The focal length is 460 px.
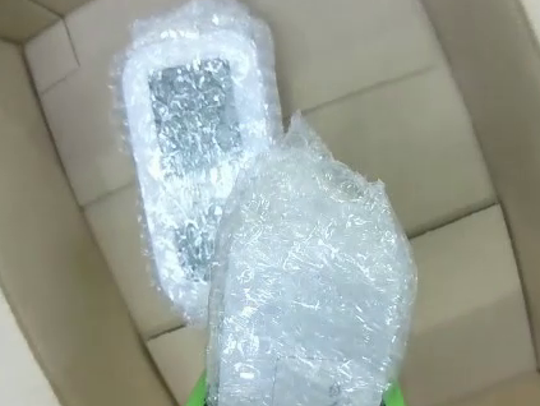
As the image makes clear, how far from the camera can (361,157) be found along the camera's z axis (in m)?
0.27

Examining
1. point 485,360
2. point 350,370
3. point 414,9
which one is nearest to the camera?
point 350,370

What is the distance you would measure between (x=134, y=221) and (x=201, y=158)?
8.6 cm

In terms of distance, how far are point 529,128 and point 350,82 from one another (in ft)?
0.36

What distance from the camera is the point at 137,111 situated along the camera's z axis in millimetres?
221

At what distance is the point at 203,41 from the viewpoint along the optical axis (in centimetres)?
21.5

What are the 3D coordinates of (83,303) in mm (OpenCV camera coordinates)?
(-107, 55, 246)

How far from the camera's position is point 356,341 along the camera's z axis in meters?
0.11

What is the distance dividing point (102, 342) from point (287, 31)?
212mm

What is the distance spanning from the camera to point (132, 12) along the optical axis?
0.27m

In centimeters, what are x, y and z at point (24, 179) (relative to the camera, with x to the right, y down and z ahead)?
(-13.6, -1.6, 23.4)

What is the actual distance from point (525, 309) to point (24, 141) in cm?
33.5

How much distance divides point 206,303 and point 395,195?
5.04 inches

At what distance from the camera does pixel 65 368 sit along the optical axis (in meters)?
0.20

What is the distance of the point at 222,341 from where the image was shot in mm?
115

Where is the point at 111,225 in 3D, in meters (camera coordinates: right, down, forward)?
(-0.101, 0.013, 0.285)

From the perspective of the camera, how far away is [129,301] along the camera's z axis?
29.0 centimetres

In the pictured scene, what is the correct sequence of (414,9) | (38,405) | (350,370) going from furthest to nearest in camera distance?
(414,9), (38,405), (350,370)

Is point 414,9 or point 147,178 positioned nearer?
point 147,178

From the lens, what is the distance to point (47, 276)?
223mm

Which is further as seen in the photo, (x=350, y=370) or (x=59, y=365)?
(x=59, y=365)

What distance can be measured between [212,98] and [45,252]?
0.393ft
